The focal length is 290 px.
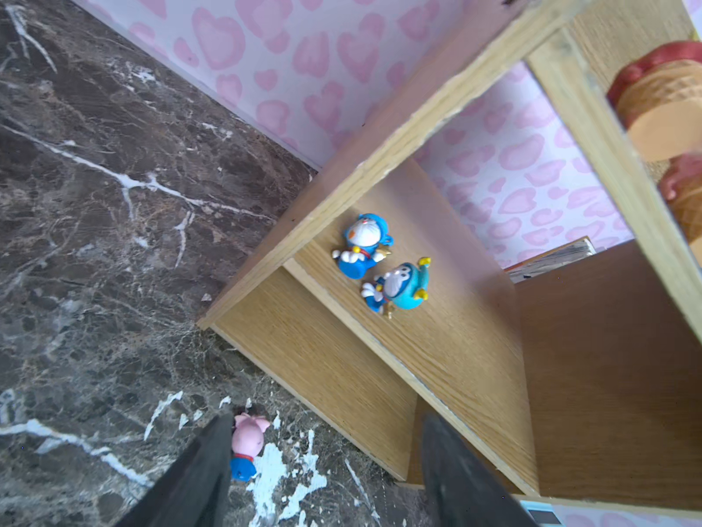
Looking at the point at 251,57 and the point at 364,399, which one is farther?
the point at 251,57

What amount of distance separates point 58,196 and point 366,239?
29.0cm

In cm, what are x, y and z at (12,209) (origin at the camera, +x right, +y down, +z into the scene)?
(-28.8, -4.3, 22.7)

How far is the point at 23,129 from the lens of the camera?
25.3 cm

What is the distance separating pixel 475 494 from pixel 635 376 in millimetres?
328

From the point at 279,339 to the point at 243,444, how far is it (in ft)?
0.332

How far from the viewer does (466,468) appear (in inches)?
2.90

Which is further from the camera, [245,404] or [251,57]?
[251,57]

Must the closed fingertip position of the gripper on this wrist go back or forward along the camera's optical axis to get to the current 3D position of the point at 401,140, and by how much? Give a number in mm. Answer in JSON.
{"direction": "forward", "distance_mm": 29}

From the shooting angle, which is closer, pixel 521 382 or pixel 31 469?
pixel 31 469

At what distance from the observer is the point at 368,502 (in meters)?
0.352

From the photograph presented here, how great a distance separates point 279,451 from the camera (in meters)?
0.303

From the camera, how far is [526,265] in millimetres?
505

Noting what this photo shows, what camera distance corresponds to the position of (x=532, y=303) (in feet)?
1.376

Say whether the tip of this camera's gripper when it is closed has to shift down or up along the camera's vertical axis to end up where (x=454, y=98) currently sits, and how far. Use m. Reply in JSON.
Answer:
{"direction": "up", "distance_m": 0.106}

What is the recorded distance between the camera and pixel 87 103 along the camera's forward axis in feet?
0.993

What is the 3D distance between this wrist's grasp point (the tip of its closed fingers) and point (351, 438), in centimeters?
29.1

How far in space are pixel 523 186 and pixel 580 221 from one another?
0.611ft

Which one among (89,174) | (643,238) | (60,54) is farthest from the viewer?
(60,54)

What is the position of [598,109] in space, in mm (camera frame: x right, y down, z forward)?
(74, -43, 95)

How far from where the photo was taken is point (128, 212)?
290 mm

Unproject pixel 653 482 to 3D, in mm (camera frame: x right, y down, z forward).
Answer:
(230, 157, 246)

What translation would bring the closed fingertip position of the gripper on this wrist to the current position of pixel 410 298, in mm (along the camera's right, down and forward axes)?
(46, -28, 106)

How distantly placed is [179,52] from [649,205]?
54.1 centimetres

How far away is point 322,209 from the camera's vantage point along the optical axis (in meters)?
0.157

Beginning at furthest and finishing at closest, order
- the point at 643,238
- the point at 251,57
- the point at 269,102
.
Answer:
the point at 269,102
the point at 251,57
the point at 643,238

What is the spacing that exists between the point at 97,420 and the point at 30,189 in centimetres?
19.9
